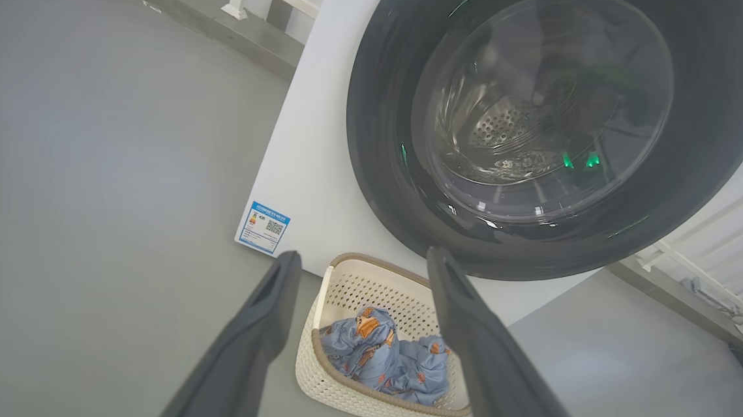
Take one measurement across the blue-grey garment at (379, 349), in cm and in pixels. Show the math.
Real span ~ 19.5 cm
Edges: (329, 326), (447, 380)
Apparent span = sqrt((447 - 329)**2 + (380 - 326)**2) = 130 px
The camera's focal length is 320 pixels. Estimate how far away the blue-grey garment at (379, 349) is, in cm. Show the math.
Depth = focal length * real span / apparent span = 320 * 19.5 / 130 = 48.0 cm
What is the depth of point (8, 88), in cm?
55.9
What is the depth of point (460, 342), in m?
0.080
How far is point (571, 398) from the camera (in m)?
0.745
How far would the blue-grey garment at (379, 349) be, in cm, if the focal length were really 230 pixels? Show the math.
Depth = focal length * real span / apparent span = 230 * 19.5 / 130 = 34.5 cm
